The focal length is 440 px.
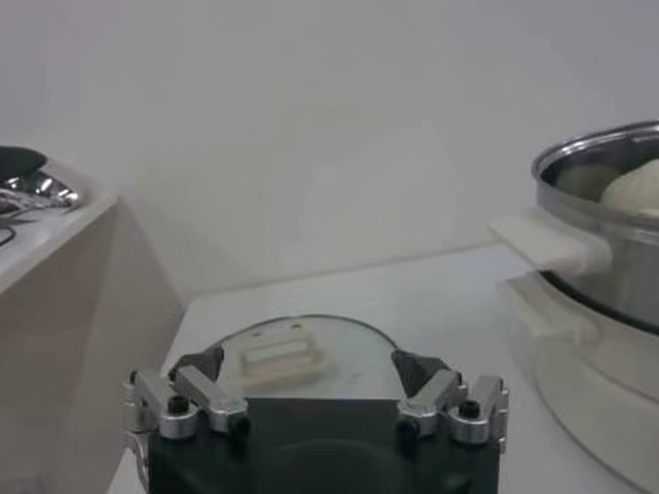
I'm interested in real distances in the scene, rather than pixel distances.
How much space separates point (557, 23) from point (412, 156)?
0.819 ft

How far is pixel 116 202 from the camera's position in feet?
2.130

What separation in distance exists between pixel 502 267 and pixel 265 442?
58.7 centimetres

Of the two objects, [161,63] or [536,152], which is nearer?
[161,63]

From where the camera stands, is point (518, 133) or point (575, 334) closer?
point (575, 334)

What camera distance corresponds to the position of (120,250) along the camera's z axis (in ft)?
2.288

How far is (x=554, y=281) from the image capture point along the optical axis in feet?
1.139

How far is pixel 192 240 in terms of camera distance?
2.299ft

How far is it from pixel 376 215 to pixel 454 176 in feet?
0.427

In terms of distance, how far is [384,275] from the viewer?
0.696 meters

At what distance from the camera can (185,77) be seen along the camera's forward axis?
1.988 ft

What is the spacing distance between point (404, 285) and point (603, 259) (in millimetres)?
383

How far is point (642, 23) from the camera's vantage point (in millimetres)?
618

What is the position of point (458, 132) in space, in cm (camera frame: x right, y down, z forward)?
(18.7, -16.7, 66.2)

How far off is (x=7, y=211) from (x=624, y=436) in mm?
735

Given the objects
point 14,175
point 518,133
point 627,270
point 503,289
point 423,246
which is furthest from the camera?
point 423,246

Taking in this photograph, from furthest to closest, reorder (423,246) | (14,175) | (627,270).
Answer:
(423,246) > (14,175) > (627,270)

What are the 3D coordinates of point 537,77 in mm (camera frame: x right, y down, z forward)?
(289, -236, 637)

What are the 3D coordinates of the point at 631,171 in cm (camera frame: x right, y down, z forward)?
(28.4, -7.1, 43.8)

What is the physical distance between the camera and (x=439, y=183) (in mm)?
690

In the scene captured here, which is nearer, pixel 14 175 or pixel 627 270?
pixel 627 270

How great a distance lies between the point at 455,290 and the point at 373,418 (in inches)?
19.58

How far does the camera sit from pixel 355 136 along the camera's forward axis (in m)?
0.654
